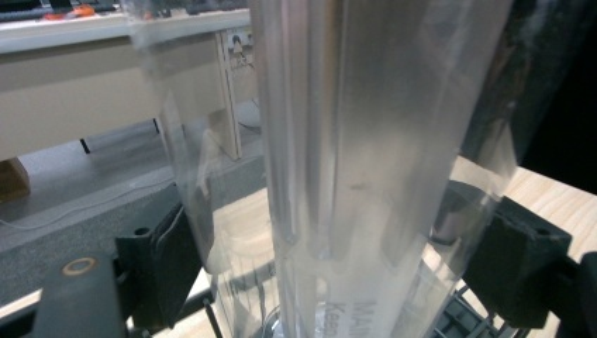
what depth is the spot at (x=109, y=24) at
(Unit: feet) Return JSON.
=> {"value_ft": 3.6}
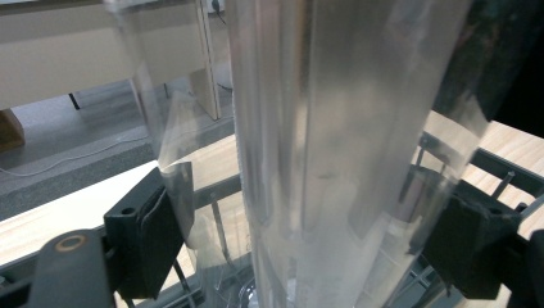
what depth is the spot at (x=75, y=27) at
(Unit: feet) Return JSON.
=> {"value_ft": 3.6}
